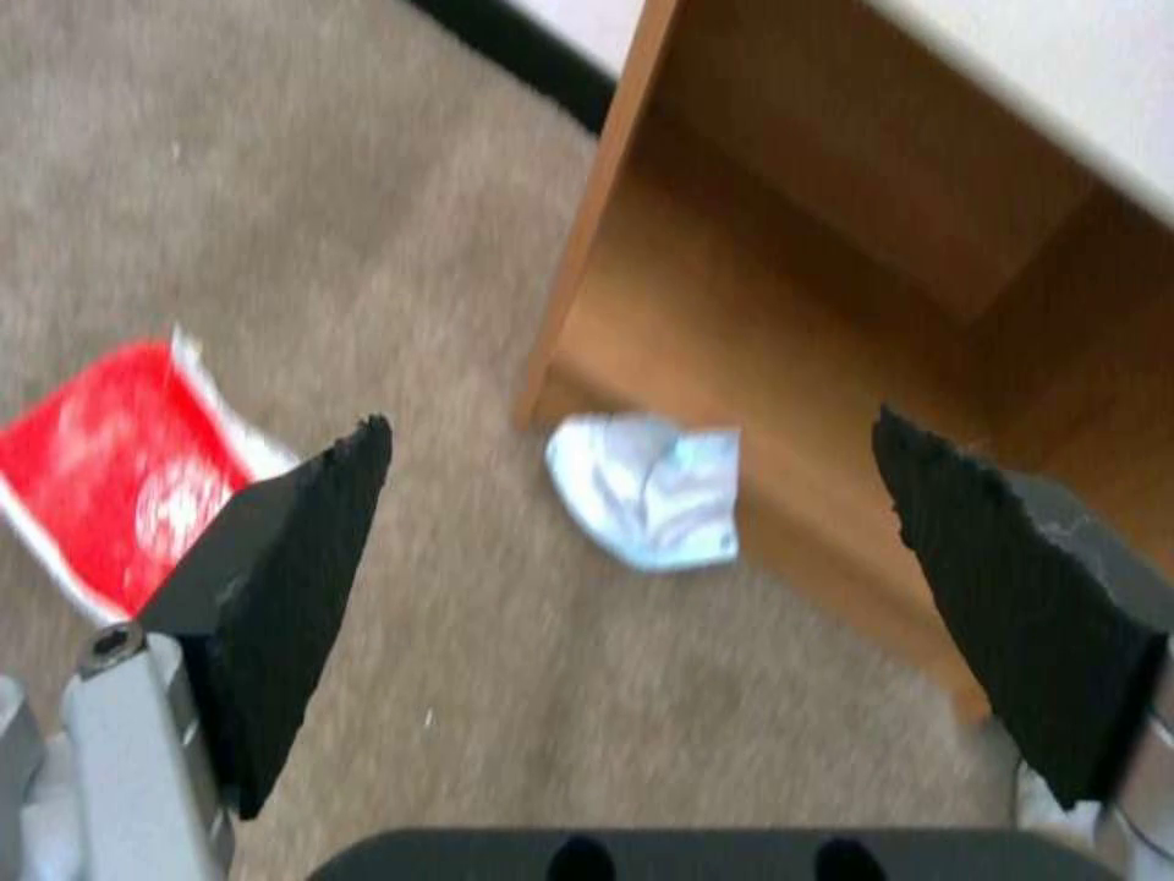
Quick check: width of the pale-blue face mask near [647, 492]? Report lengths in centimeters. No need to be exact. Approximately 12 centimeters
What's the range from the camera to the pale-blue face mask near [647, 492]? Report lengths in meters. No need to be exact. Approximately 0.41 meters
